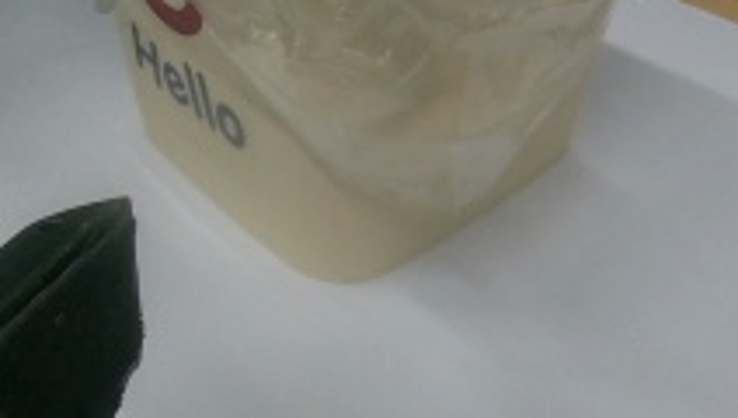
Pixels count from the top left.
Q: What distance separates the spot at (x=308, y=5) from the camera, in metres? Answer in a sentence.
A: Seen from the camera, the spot at (x=308, y=5) lies at a depth of 0.181 m.
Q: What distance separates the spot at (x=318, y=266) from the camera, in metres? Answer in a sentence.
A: Seen from the camera, the spot at (x=318, y=266) lies at a depth of 0.252 m.
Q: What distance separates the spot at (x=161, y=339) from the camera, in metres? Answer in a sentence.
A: Seen from the camera, the spot at (x=161, y=339) lies at a depth of 0.235 m.
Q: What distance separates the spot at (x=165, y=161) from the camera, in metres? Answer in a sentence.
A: Seen from the camera, the spot at (x=165, y=161) lies at a depth of 0.302 m.
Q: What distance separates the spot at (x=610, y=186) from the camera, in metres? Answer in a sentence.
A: Seen from the camera, the spot at (x=610, y=186) lies at a depth of 0.299 m.
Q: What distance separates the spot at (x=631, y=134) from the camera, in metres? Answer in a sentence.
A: Seen from the camera, the spot at (x=631, y=134) lies at a depth of 0.327 m.
